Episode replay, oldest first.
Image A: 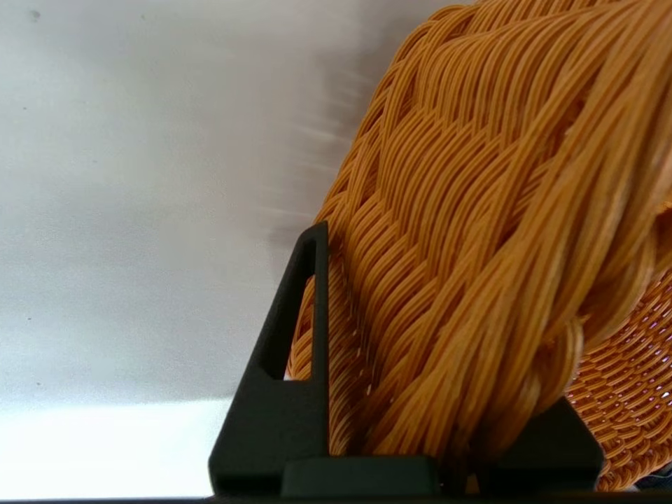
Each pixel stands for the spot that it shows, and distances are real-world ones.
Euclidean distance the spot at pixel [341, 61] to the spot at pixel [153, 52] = 0.054 m.
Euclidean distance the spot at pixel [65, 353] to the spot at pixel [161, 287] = 0.042 m.
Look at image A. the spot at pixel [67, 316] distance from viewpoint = 0.153 m.
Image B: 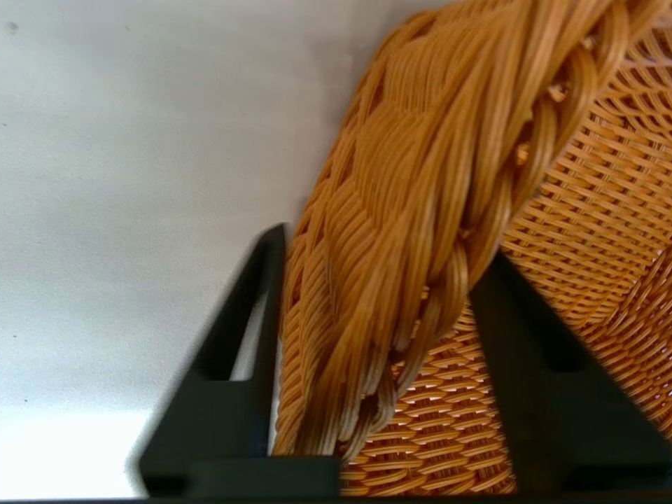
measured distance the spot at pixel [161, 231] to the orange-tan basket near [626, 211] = 0.219 m.
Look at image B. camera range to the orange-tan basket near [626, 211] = 0.225 m.
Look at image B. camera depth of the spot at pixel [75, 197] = 0.127 m.
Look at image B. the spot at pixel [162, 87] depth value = 0.119 m.
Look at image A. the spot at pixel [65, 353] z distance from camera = 0.162 m.
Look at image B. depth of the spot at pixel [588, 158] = 0.201 m.
